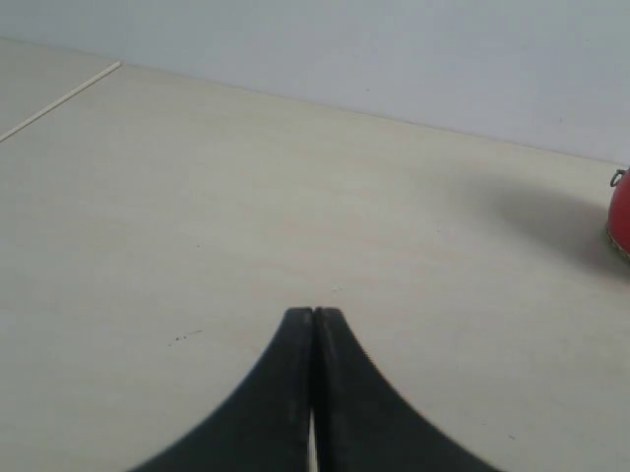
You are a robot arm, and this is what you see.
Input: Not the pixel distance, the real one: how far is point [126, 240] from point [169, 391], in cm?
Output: 14.9 centimetres.
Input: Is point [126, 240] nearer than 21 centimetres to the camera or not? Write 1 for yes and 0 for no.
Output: 0
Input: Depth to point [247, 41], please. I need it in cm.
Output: 64.4 centimetres.
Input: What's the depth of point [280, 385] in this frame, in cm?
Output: 8.1 centimetres.
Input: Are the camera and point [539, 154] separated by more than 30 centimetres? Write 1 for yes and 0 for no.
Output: 1
